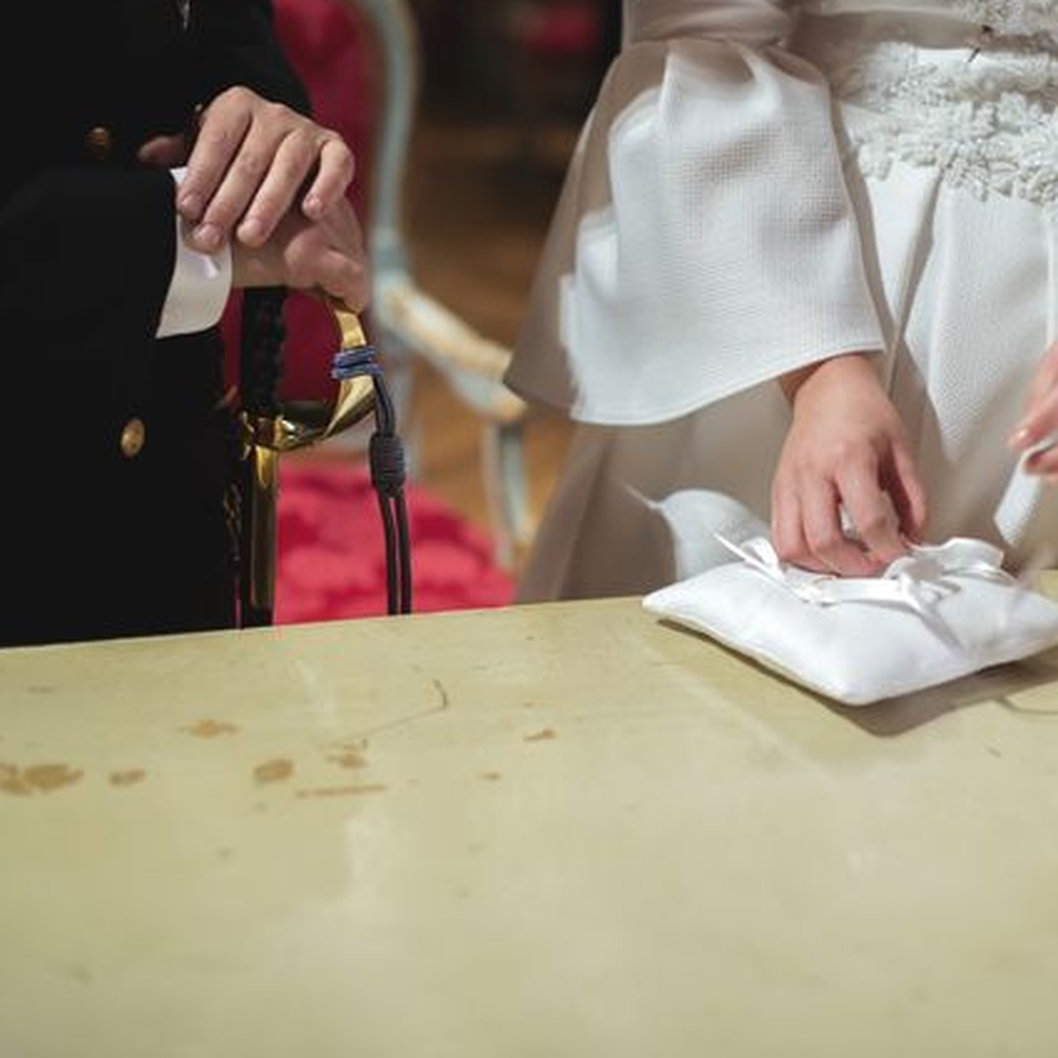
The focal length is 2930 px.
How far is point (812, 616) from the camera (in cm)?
147.9
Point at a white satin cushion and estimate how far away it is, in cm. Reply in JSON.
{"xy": [872, 618], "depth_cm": 147.9}
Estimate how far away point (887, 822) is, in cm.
135.1
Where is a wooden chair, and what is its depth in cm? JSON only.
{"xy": [374, 125], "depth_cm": 252.1}
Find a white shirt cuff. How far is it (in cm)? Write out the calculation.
Position in the image: (195, 285)
Endpoints: (182, 173), (187, 332)
Span in pixels = sqrt((187 - 182)^2 + (332 - 173)^2) = 159 px
Physical span ≈ 8.6 cm
Distance from the camera = focal length * physical span / span in pixels = 2930 * 8.6 / 159 = 158.5 cm
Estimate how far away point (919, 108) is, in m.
1.693
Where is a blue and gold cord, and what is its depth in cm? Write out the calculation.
Position in the image: (384, 471)
Endpoints: (364, 344), (407, 613)
Span in pixels = sqrt((407 - 364)^2 + (613 - 344)^2) = 272 px
Physical span ≈ 15.2 cm
Distance from the camera = focal length * physical span / span in pixels = 2930 * 15.2 / 272 = 163.7 cm
